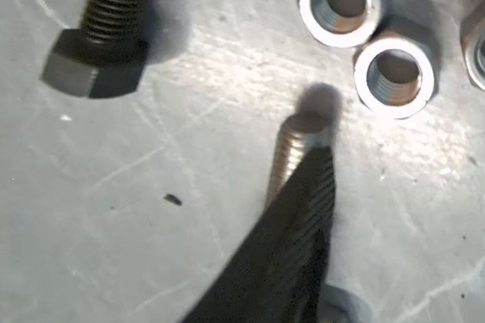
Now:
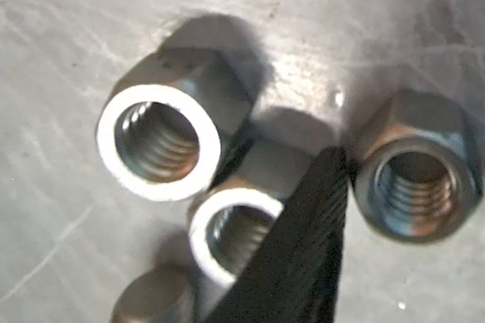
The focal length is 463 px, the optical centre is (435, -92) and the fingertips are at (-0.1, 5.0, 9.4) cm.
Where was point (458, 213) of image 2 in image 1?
out of view
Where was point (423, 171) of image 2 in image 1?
out of view
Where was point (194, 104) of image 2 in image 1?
out of view
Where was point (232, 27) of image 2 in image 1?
out of view
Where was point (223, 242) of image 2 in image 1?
[373, 80]
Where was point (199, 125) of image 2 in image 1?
out of view
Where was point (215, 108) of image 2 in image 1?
out of view
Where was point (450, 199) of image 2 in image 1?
out of view
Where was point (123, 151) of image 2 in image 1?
[313, 9]
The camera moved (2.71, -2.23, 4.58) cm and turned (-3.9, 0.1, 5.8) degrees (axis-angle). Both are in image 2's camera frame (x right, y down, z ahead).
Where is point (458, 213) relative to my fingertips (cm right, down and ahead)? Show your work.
Match in image 1: out of view, so can't triangulate
Depth by eye ≈ 8.8 cm
Right of the camera ≈ 0.4 cm
Down from the camera ≈ 5.5 cm
Offset = (right, down, depth) - fingertips = (0.4, 5.5, 8.8) - (-0.1, 5.0, 9.4) = (0.5, 0.5, -0.6) cm
Would the fingertips close on that exact spot? yes
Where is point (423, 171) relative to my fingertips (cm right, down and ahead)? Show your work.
Match in image 1: out of view, so can't triangulate
Depth by eye ≈ 9.7 cm
Right of the camera ≈ -0.3 cm
Down from the camera ≈ 5.2 cm
Offset = (right, down, depth) - fingertips = (-0.3, 5.2, 9.7) - (-0.1, 5.0, 9.4) = (-0.2, 0.2, 0.3) cm
Would the fingertips close on that exact spot? yes
